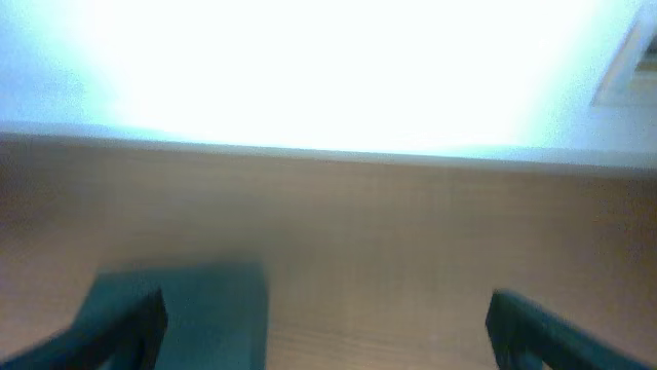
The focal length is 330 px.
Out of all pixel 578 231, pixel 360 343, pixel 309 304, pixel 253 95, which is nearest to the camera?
pixel 360 343

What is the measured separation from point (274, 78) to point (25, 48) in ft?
1.693

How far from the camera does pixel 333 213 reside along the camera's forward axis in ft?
1.881

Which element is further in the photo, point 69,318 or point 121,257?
point 121,257

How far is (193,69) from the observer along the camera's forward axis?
0.644 metres

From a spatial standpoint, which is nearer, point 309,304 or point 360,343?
point 360,343

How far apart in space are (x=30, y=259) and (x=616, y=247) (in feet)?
2.996

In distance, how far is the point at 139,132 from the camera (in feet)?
2.531

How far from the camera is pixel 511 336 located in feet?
0.271

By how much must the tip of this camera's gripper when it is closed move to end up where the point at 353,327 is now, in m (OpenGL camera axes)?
(0.036, -0.150, -0.333)

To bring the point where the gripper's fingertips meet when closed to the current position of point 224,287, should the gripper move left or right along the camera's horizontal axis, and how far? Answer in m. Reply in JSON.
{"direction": "left", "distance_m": 0.118}

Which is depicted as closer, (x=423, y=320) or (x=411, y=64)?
(x=423, y=320)

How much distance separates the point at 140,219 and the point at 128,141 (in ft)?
0.886

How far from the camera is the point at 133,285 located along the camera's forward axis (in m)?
0.393

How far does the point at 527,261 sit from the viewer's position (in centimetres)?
48.7

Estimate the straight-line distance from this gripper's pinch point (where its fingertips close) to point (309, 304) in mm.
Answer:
382

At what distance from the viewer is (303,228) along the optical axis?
21.72 inches

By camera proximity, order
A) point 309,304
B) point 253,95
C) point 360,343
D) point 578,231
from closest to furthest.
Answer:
1. point 360,343
2. point 309,304
3. point 578,231
4. point 253,95

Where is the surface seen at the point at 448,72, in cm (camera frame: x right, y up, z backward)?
(21.2, 19.2, -57.3)

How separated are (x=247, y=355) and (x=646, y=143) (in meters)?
0.748

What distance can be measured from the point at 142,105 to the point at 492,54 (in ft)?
2.286

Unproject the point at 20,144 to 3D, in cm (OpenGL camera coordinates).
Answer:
(-71.5, 9.2, -77.2)

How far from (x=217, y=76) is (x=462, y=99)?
0.465 meters

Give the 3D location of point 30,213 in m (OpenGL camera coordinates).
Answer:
(-0.543, -0.054, -0.606)

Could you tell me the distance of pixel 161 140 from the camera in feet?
2.484

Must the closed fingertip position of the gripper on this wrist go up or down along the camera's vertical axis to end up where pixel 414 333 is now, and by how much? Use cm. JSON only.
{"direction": "down", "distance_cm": 15.4}

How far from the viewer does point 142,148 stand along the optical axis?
2.417ft
